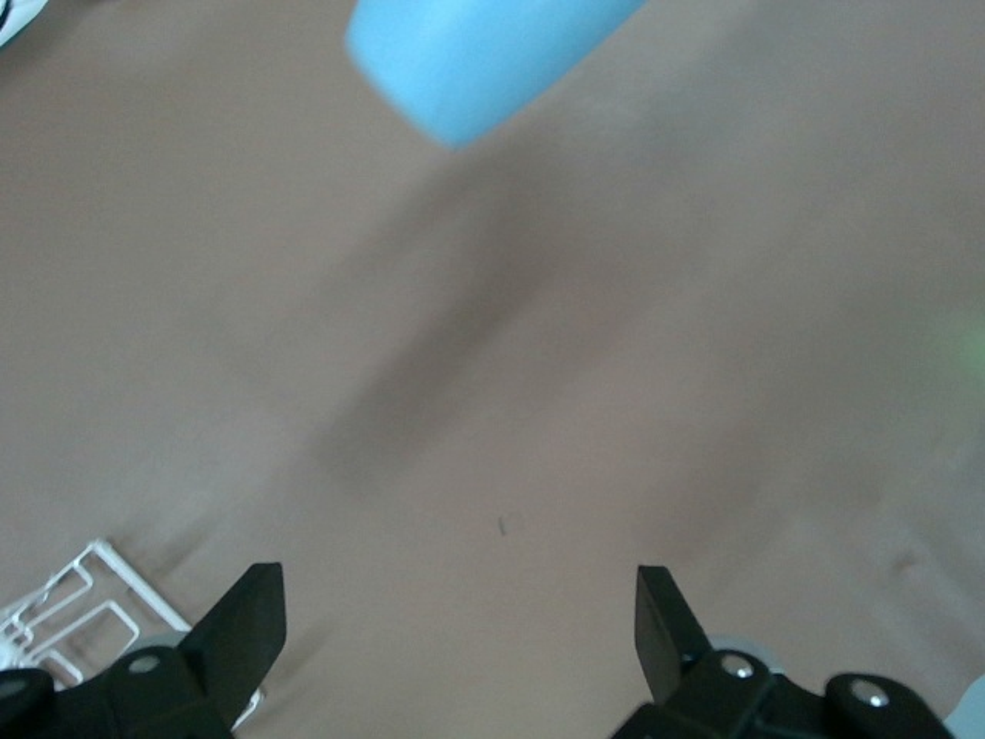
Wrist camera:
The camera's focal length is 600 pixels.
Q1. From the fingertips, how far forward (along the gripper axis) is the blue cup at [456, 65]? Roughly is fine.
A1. 6 in

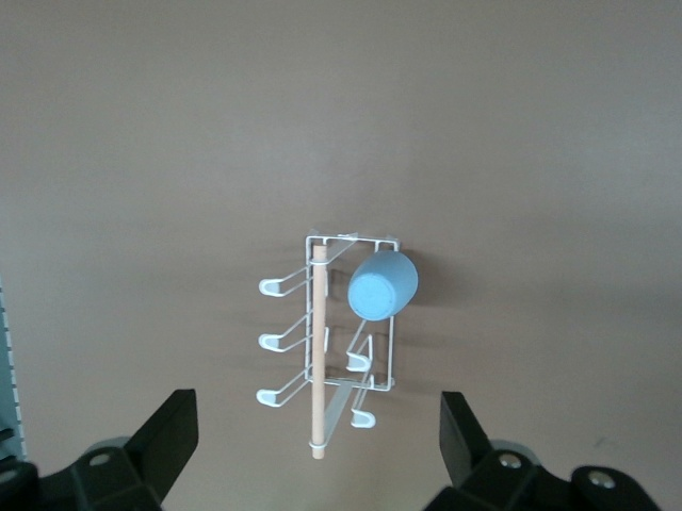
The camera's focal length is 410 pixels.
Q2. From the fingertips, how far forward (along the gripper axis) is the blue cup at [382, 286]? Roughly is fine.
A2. 11 in

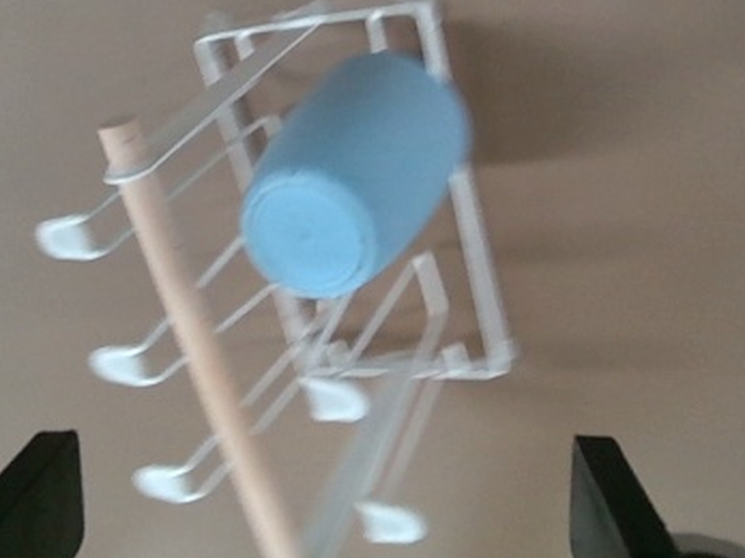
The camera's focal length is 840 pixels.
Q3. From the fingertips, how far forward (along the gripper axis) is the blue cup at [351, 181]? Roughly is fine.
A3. 5 in

